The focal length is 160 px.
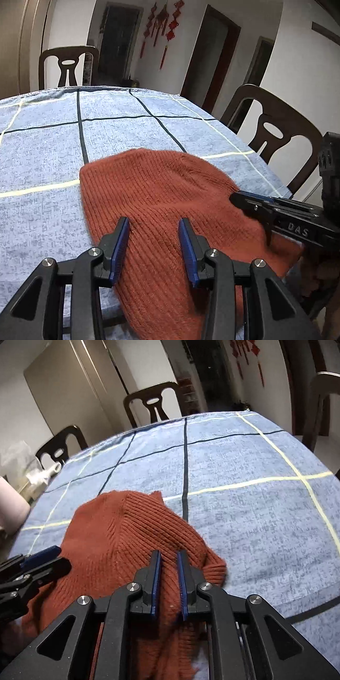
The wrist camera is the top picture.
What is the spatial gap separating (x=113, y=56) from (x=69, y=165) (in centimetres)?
387.4

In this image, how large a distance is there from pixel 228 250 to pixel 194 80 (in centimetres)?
324.3

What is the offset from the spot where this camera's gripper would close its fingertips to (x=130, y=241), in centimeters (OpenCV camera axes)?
(-1.5, 1.2, -1.6)

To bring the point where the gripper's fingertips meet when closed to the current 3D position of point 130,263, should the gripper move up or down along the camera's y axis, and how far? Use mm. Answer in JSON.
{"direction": "down", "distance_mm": 25}

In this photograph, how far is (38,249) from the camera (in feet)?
0.31

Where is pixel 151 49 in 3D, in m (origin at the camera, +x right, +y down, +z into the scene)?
(-0.261, -2.245, 2.364)

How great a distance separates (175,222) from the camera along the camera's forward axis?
130mm

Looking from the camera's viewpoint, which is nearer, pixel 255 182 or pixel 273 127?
pixel 255 182

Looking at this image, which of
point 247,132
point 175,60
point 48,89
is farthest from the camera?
point 175,60

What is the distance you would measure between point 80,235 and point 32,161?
13.6 cm

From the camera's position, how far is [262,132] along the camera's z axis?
0.50m

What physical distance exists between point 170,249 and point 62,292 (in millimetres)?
82

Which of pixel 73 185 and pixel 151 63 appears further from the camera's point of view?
pixel 151 63

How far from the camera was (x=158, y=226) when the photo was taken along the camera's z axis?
0.12 meters

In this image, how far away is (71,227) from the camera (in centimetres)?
12.5

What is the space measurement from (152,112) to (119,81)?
349.8 centimetres

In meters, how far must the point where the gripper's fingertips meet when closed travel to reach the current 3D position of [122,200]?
0.04

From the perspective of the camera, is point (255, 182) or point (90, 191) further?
point (255, 182)

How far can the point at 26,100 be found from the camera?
0.27m

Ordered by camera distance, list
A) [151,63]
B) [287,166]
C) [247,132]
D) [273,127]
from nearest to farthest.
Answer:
[273,127] < [287,166] < [247,132] < [151,63]

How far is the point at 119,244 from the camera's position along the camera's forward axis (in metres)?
0.09

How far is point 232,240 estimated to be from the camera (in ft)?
0.44

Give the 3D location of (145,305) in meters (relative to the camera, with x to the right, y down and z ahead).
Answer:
(-0.013, 0.090, 0.078)

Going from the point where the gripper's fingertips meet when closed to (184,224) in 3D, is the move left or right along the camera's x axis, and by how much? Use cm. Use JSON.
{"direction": "right", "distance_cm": 2.5}

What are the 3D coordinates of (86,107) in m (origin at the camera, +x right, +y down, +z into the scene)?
(-0.187, -0.148, 0.313)

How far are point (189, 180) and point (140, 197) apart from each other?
6.1 cm

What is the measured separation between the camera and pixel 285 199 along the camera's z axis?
177 millimetres
